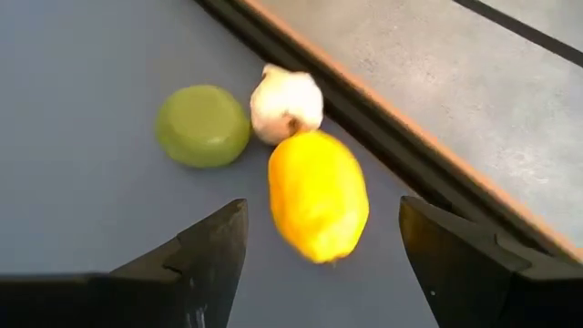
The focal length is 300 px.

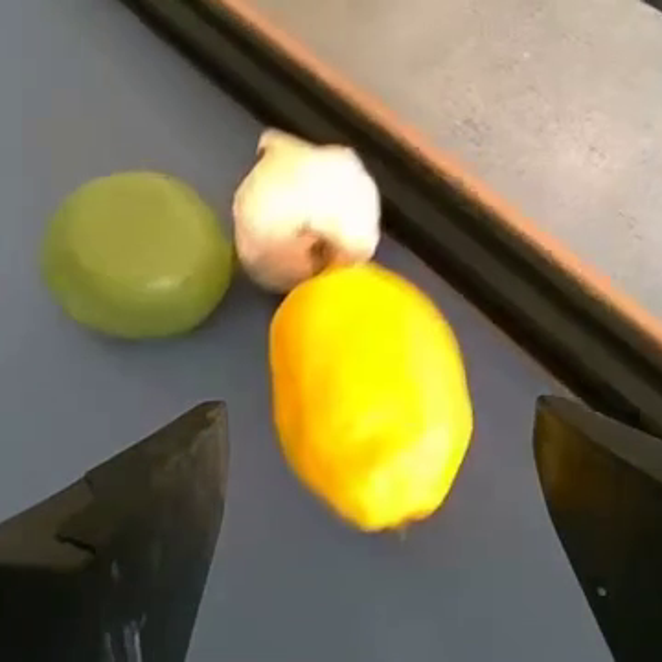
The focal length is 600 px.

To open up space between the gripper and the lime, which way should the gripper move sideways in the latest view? right
